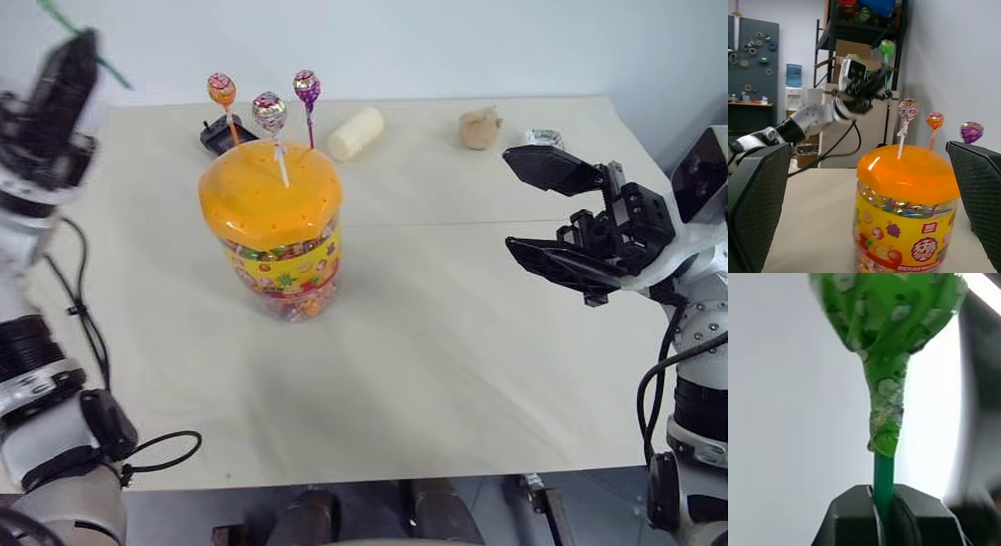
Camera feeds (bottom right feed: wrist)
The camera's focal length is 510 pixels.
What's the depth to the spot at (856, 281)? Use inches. 4.0 in
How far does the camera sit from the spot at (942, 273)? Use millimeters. 105 mm
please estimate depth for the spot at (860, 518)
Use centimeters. 7.4 cm
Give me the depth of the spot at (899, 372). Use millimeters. 106 mm
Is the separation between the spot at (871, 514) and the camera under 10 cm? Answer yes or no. yes
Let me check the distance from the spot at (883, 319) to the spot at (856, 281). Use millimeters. 9 mm
